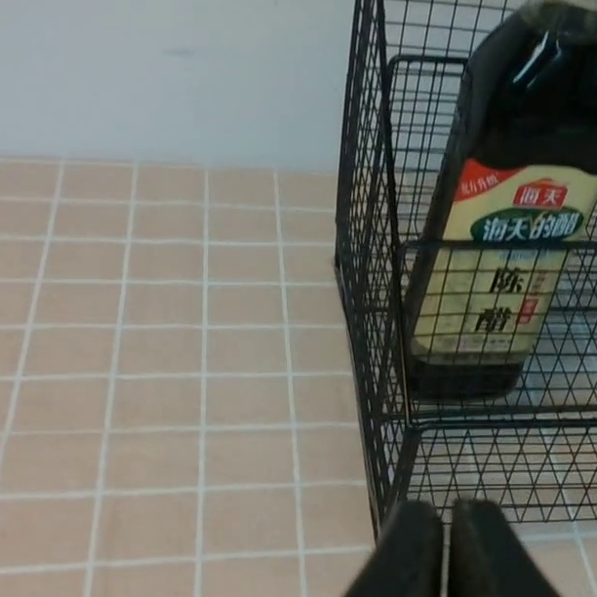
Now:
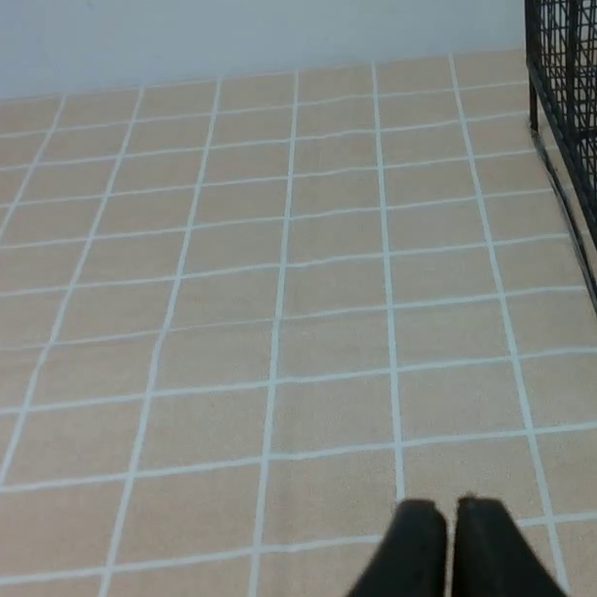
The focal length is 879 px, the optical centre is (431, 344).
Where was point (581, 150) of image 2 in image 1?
[363, 323]
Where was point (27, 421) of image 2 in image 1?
out of view
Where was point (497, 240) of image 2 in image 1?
[296, 371]
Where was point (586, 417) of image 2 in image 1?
[344, 542]
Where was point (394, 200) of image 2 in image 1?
[215, 320]
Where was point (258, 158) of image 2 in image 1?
[96, 257]
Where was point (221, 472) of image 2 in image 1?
[54, 574]
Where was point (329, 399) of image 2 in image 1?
[146, 512]
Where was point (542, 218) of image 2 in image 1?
[334, 355]
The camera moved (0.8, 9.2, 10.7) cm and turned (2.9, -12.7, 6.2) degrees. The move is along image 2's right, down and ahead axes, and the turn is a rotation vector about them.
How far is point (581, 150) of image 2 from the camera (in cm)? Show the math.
Same point in image 1: (363, 323)
Lens distortion: small
Without the rotation = (363, 323) rotated by (-2.9, 12.7, -6.2) degrees = (559, 364)
Shift in y = 364 - 150 = 214 px
Pixels from centre = 364 - 344 = 20 px
Depth = (focal length * move down - pixels from centre * move ahead) / shift = (879 * 9.2 - 20 * 10.7) / 214 = (8086.8 - 214) / 214 = 7872.8 / 214 = 36.8 cm
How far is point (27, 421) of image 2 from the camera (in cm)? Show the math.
Same point in image 1: out of view, so can't triangulate
Estimated depth ~ 33.5 cm
